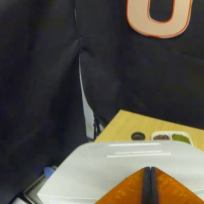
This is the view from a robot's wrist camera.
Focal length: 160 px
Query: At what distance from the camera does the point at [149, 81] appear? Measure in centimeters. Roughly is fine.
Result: 73 cm
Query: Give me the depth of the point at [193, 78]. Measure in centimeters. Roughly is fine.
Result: 57 cm
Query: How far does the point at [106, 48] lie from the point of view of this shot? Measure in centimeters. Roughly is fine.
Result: 83 cm
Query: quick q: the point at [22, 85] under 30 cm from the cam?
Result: no
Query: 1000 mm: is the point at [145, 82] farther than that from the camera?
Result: no
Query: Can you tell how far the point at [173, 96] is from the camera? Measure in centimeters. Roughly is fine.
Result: 68 cm
